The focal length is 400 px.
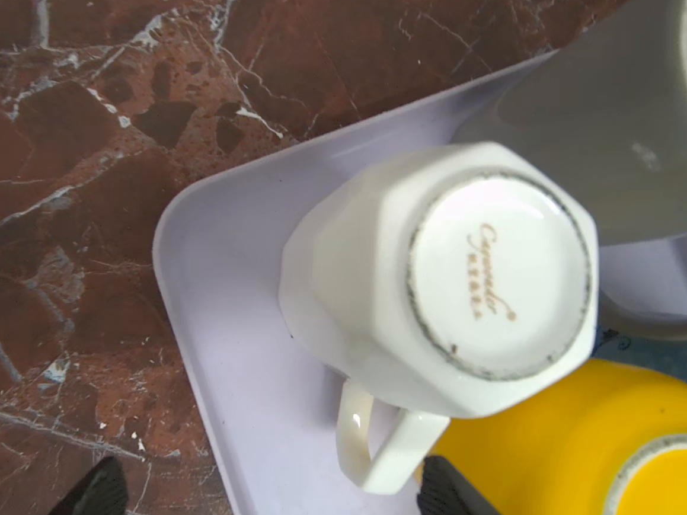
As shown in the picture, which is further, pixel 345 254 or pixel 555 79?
pixel 555 79

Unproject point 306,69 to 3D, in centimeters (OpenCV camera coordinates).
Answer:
(-2.1, -9.5, 21.5)

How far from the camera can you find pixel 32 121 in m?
0.176

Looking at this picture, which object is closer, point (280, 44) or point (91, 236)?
point (91, 236)

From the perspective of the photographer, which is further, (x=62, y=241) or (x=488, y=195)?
(x=62, y=241)

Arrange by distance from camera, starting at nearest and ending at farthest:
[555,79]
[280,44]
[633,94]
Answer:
[633,94], [555,79], [280,44]

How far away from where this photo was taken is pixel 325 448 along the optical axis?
0.198 metres

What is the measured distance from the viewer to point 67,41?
0.184 metres

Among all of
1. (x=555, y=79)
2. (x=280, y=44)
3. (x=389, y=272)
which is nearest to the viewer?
(x=389, y=272)

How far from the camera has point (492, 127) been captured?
19.3 centimetres

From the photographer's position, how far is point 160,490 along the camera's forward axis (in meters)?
0.178

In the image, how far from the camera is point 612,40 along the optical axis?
5.34 inches

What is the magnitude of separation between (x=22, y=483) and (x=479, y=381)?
203 millimetres

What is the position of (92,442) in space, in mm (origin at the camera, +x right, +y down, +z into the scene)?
(-119, 82, 172)

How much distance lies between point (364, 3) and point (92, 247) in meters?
0.191

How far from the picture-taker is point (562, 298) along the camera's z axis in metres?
0.107

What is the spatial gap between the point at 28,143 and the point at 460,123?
226mm

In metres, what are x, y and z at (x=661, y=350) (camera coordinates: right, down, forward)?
(0.133, 0.037, 0.198)

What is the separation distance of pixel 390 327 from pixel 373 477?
0.074m

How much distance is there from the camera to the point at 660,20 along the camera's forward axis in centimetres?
12.2

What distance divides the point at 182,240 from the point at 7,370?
101 millimetres

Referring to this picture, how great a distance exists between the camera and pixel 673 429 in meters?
0.127

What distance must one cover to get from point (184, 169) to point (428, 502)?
0.555 ft
